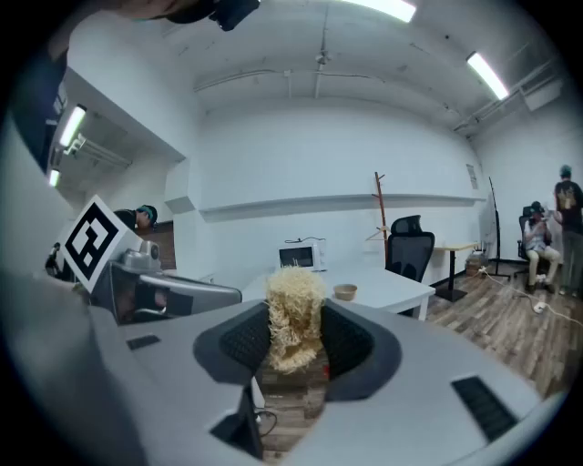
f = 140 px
Measured from the camera, the surface at (402, 264) is 3.3 feet away.
In the comparison between the surface at (328, 321) and the surface at (240, 253), the closer to the camera is the surface at (328, 321).
Of the scrubber at pixel (293, 318) and the surface at (327, 181), the one with the larger depth is the surface at (327, 181).
The z-distance from the camera to the surface at (390, 129) is 5.2 feet.
Relative to the camera, the surface at (215, 193) sits at a depth of 4.9 feet.
